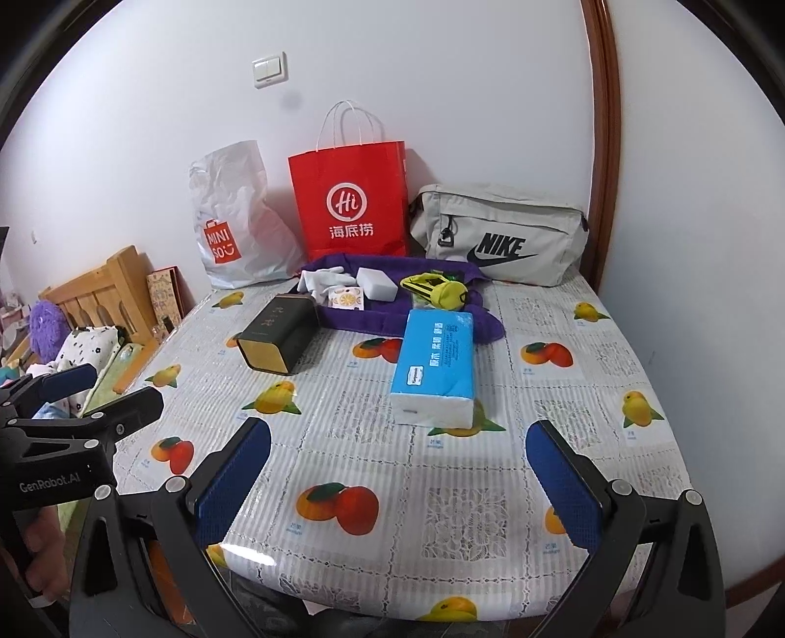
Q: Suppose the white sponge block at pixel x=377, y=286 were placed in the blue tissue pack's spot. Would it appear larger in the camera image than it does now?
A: Yes
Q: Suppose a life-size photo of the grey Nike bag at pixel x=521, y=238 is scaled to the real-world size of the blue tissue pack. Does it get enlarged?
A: No
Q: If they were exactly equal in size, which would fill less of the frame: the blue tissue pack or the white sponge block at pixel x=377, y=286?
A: The white sponge block
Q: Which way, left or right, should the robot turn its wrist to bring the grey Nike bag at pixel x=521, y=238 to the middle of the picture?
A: Right
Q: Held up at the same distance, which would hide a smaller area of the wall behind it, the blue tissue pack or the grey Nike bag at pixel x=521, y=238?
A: The blue tissue pack
